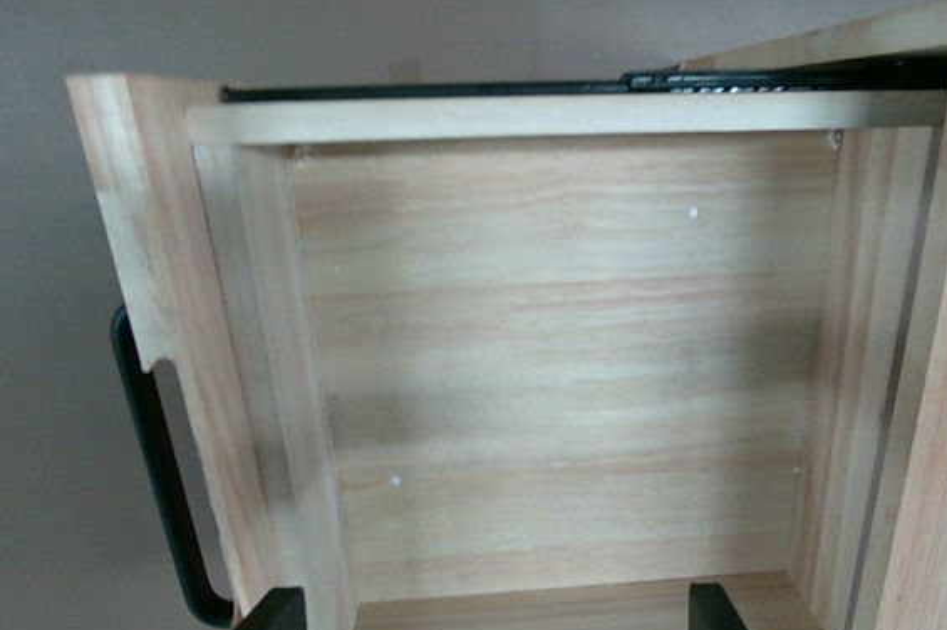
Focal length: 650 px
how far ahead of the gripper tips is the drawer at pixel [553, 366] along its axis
180 mm
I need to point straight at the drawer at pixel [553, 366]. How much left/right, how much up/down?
right 20 mm, up 18 mm
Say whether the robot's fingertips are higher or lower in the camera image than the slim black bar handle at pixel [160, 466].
lower
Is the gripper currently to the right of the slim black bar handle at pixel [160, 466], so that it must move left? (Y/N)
Y
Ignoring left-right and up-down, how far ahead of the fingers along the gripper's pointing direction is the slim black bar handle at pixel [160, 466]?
116 mm
